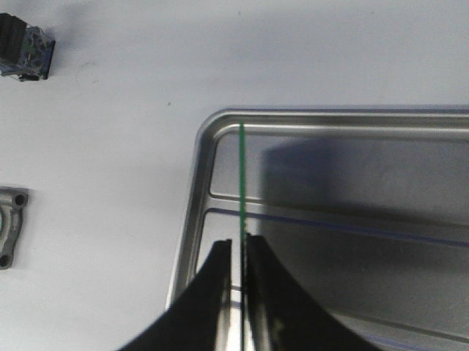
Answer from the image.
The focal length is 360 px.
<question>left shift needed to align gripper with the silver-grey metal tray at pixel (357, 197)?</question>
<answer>No</answer>
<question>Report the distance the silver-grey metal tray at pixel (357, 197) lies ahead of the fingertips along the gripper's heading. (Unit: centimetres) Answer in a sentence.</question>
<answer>In the gripper's forward direction, the gap from the tips to the silver-grey metal tray at pixel (357, 197) measures 5.6 centimetres.</answer>
